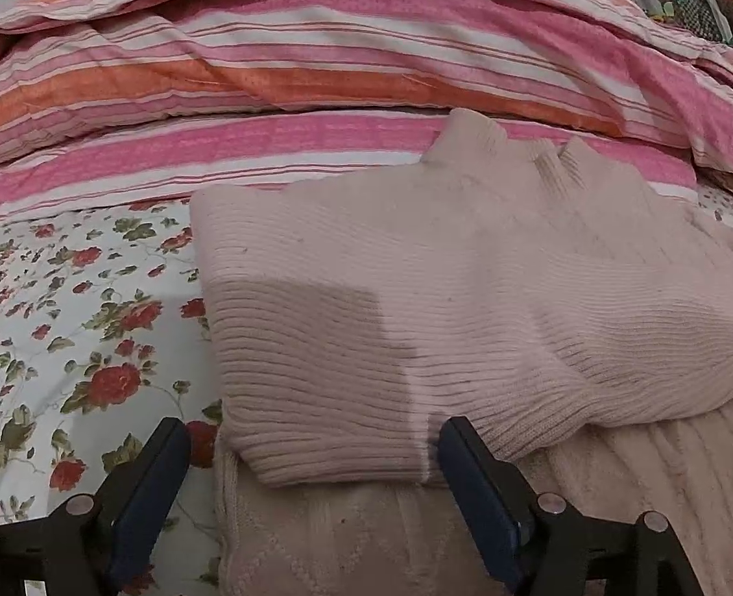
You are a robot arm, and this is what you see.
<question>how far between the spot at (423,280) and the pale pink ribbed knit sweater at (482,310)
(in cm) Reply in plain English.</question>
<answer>The distance of the spot at (423,280) from the pale pink ribbed knit sweater at (482,310) is about 2.6 cm.</answer>
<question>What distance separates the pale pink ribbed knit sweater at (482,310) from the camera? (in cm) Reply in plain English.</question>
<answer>Seen from the camera, the pale pink ribbed knit sweater at (482,310) lies at a depth of 14.1 cm.</answer>
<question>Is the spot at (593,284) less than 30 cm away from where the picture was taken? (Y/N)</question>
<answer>Y</answer>
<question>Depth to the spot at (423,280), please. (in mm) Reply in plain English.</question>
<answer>From where the picture was taken, the spot at (423,280) is about 154 mm away.</answer>
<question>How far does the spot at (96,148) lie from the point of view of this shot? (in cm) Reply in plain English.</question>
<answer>Measured from the camera, the spot at (96,148) is 28.5 cm away.</answer>
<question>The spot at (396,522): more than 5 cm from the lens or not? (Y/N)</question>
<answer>Y</answer>
